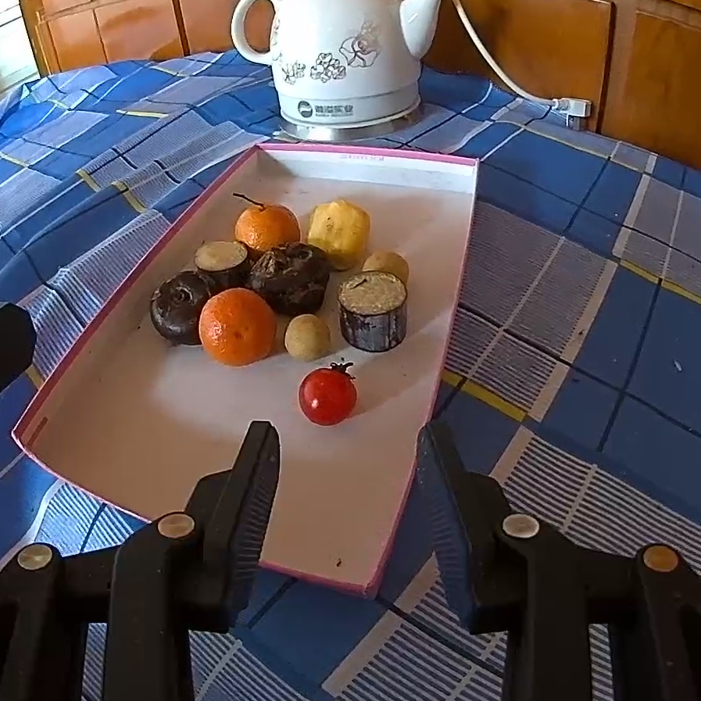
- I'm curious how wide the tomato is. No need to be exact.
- It's about 1 inch across.
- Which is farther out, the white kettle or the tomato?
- the white kettle
